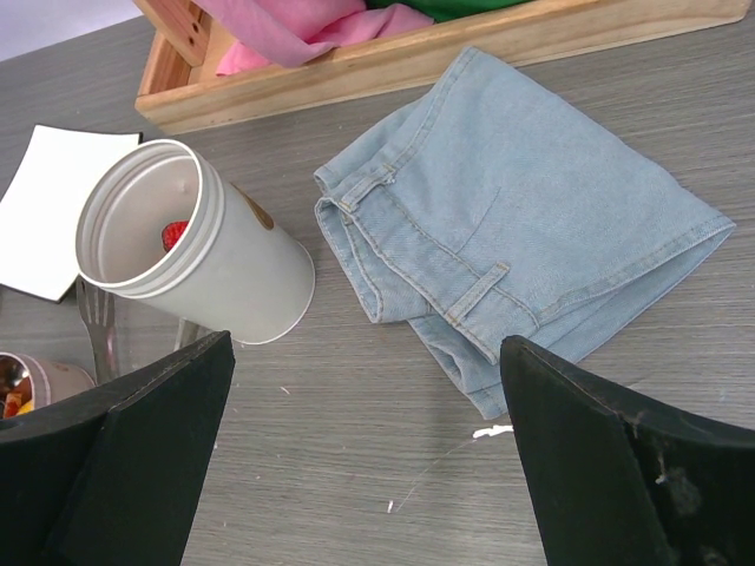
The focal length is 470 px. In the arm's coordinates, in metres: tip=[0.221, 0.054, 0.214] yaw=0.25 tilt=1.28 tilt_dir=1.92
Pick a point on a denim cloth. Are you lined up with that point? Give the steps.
Denim cloth: at (486, 217)
Going straight down, the gripper lands at: (465, 416)
Offset right in the image: about 0.031 m
Offset up in the image: about 0.147 m
Image right, in the arm's axes = (cos(yaw), sin(yaw)) = (cos(0.25), sin(0.25)) = (0.969, 0.247)
Image up, in the arm's axes = (-sin(yaw), cos(yaw)) = (-0.247, 0.969)
Move = offset right * image right + offset up * image up = 0.031 * (0.969, 0.247) + 0.147 * (-0.247, 0.969) = (-0.006, 0.150) m
Target = tip + move = (0.221, 0.054) + (-0.006, 0.150) = (0.215, 0.204) m
Distance to move = sqrt((-0.006)^2 + 0.150^2) = 0.150 m
Lined up (within 0.02 m)? 0.150 >= 0.02, so no
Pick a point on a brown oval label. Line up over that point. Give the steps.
Brown oval label: at (261, 212)
Going straight down, the gripper lands at: (465, 416)
Offset right in the image: about -0.126 m
Offset up in the image: about 0.143 m
Image right, in the arm's axes = (cos(yaw), sin(yaw)) = (cos(0.25), sin(0.25)) = (0.969, 0.247)
Image up, in the arm's axes = (-sin(yaw), cos(yaw)) = (-0.247, 0.969)
Move = offset right * image right + offset up * image up = -0.126 * (0.969, 0.247) + 0.143 * (-0.247, 0.969) = (-0.157, 0.107) m
Target = tip + move = (0.221, 0.054) + (-0.157, 0.107) = (0.064, 0.161) m
Distance to move = sqrt((-0.157)^2 + 0.107^2) = 0.190 m
Lined up to begin with (within 0.02 m)? 0.190 >= 0.02, so no
